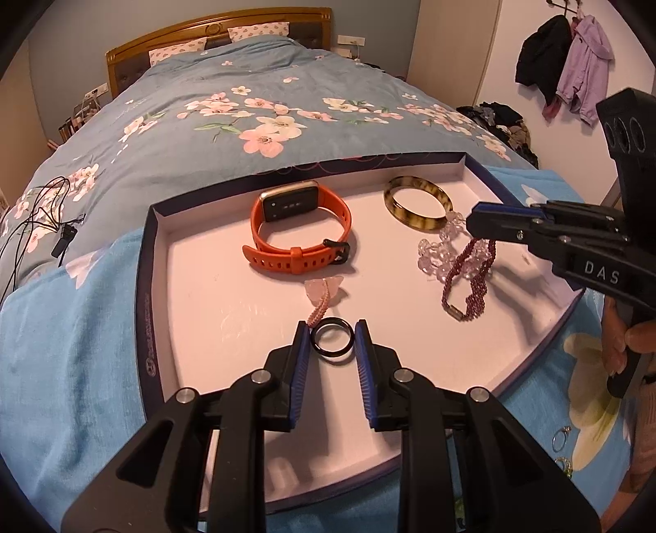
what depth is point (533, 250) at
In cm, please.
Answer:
Around 10.5 cm.
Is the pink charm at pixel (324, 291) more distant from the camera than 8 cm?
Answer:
yes
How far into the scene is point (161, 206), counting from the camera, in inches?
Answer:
The depth is 5.7 in.
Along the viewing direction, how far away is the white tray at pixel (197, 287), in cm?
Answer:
Close to 14.1 cm.
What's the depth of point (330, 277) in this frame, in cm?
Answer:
14.7 cm from the camera.
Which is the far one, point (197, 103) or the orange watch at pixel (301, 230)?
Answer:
Point (197, 103).
